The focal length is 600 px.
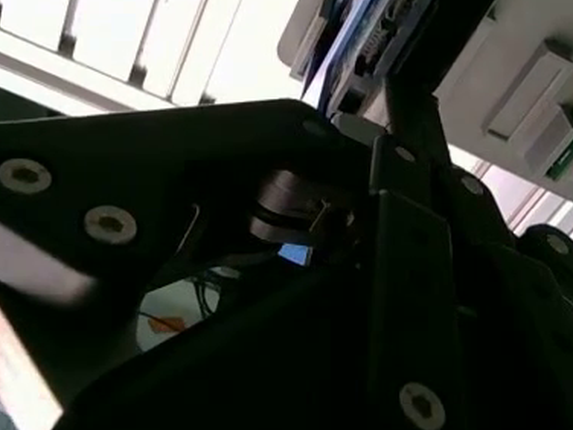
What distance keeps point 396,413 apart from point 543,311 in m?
0.034

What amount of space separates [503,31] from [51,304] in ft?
0.861

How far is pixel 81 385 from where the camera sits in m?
0.074

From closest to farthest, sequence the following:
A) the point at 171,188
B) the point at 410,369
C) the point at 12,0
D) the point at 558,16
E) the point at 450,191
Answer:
the point at 410,369 → the point at 171,188 → the point at 450,191 → the point at 558,16 → the point at 12,0

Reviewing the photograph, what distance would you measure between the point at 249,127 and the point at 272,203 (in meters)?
0.015

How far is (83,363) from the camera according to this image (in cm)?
7.6

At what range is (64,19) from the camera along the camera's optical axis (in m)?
0.323

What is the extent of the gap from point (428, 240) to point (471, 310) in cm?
1.4

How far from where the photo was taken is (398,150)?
0.124 meters

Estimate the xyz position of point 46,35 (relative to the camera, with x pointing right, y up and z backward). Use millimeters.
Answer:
(-128, 96, -330)

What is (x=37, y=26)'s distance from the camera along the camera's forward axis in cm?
32.7

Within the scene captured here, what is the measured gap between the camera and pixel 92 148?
0.303ft

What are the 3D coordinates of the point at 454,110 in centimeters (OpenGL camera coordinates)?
(8.9, 5.5, -31.0)

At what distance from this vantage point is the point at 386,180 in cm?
11.2

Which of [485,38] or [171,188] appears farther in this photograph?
[485,38]

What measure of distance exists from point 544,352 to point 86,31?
306 millimetres

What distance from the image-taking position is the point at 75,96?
0.351 meters

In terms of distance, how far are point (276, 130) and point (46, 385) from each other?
0.193ft

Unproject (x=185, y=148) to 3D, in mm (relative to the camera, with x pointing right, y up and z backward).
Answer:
(-16, 11, -100)

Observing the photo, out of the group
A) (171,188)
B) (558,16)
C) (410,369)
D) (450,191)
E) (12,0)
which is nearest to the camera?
(410,369)

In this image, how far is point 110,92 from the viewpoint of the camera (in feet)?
1.132

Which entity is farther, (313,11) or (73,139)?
(313,11)

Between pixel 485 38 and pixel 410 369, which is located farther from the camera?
pixel 485 38
